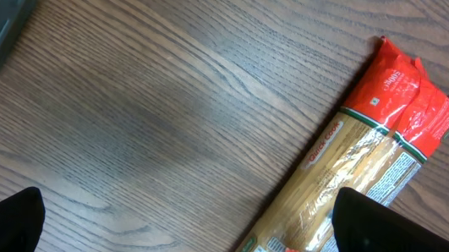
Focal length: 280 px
Along the gripper's forward direction, how far do the fingertips have left to the pasta package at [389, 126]? Answer in inches. Tell me briefly.
About 4.3 inches, forward only.
In the left-right direction, how far is the pasta package from the fingers? Answer in inches. Tell me briefly.
Should be 6.2 inches to the right.
